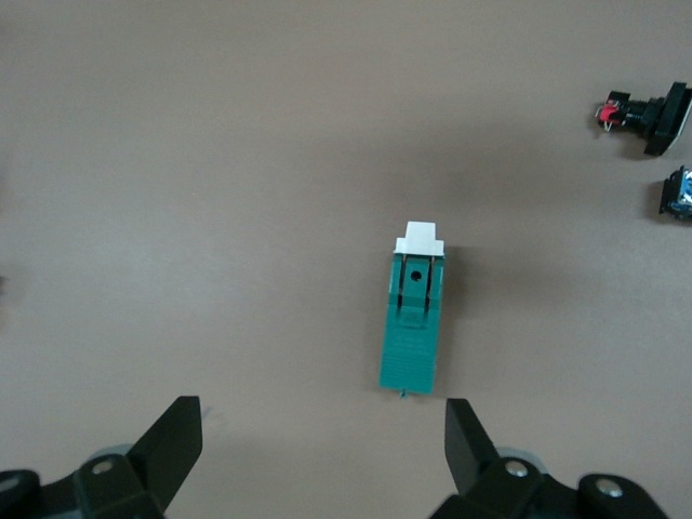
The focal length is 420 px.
How far is the spot at pixel (574, 478) from me, looking through this camera? Answer: 32.6 cm
the spot at pixel (21, 160) or the spot at pixel (486, 360) nearer to camera Answer: the spot at pixel (486, 360)
Quick one: depth of the spot at pixel (490, 205)? Answer: 38.1 cm
Along the viewing direction, how far away is the spot at pixel (393, 317)? Answer: 34.2 cm
Tell me how far it is between the spot at pixel (21, 160) and the spot at pixel (560, 490). Answer: 60.2 cm
